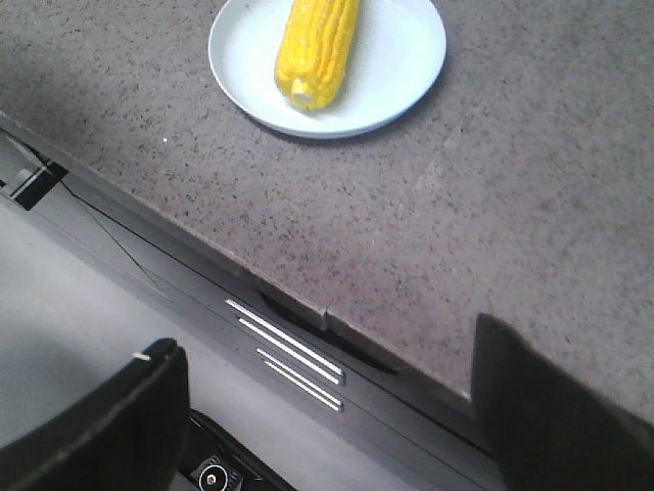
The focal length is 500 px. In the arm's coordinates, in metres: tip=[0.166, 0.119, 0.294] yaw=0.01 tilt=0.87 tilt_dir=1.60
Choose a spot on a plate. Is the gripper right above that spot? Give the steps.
Plate: at (395, 60)
Spot straight below the gripper: (347, 456)
Gap right in the picture ≈ 0.050 m
Gap up in the picture ≈ 0.287 m
Picture right, in the arm's axes = (cos(yaw), sin(yaw)) = (cos(0.01), sin(0.01)) = (1.000, 0.010)
Picture up, in the arm's axes = (-sin(yaw), cos(yaw)) = (-0.010, 1.000)
Move = gap right × picture right + gap up × picture up = 0.050 × (1.000, 0.010) + 0.287 × (-0.010, 1.000) = (0.047, 0.287) m
Target = tip + move = (0.166, 0.119) + (0.047, 0.287) = (0.213, 0.406) m
Distance to move = √(0.047² + 0.287²) = 0.291 m
Lined up (within 0.02 m)? 0.291 ≥ 0.02, so no
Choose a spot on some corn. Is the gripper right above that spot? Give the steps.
Corn: at (314, 50)
Spot straight below the gripper: (347, 456)
Gap right in the picture ≈ -0.012 m
Gap up in the picture ≈ 0.251 m
Picture right, in the arm's axes = (cos(yaw), sin(yaw)) = (cos(0.01), sin(0.01)) = (1.000, 0.010)
Picture up, in the arm's axes = (-sin(yaw), cos(yaw)) = (-0.010, 1.000)
Move = gap right × picture right + gap up × picture up = -0.012 × (1.000, 0.010) + 0.251 × (-0.010, 1.000) = (-0.015, 0.251) m
Target = tip + move = (0.166, 0.119) + (-0.015, 0.251) = (0.151, 0.370) m
Distance to move = √((-0.015)² + 0.251²) = 0.251 m
Lined up (within 0.02 m)? 0.251 ≥ 0.02, so no
